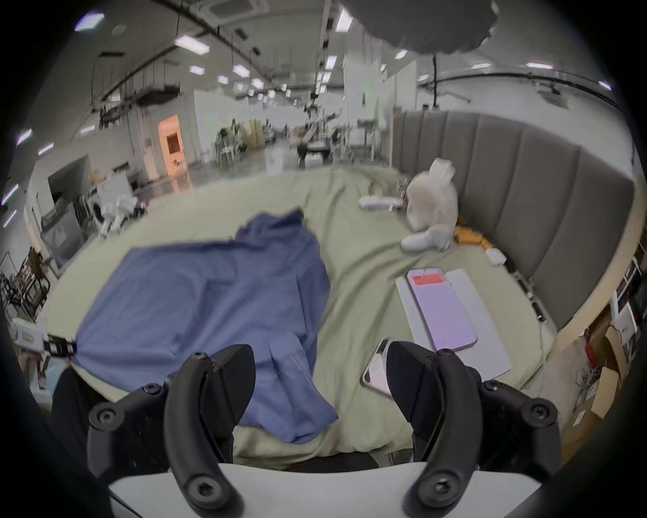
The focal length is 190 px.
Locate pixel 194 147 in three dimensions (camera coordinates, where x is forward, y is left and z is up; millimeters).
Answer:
(4985, 4532, 3922)

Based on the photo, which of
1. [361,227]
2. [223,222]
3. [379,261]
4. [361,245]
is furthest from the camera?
[223,222]

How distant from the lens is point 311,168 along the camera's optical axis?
318.6 centimetres

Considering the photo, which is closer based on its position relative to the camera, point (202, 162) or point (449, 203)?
point (449, 203)

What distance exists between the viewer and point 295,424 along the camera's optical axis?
0.502 feet

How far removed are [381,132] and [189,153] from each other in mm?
6358

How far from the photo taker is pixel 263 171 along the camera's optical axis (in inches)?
131.27

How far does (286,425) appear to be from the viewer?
0.152 m

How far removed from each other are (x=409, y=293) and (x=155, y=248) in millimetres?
668

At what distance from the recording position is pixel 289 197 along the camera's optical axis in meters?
0.657

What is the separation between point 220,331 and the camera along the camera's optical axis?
25.0cm

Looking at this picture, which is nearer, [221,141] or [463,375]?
[463,375]

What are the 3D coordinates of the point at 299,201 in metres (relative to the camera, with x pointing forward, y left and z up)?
(0.624, 0.084, 0.197)

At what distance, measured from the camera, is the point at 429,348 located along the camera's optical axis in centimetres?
21.9

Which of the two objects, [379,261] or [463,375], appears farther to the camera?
[379,261]

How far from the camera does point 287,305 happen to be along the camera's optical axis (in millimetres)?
288

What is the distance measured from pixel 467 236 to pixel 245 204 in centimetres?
71.3

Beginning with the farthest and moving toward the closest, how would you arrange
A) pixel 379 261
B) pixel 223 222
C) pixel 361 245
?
pixel 223 222 > pixel 361 245 > pixel 379 261

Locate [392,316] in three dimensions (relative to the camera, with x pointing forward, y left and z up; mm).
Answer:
(267, -103, -85)

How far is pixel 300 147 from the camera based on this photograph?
3.618 metres

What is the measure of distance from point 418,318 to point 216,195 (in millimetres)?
908

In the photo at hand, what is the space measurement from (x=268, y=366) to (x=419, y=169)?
0.874 metres

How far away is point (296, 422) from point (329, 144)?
4392mm
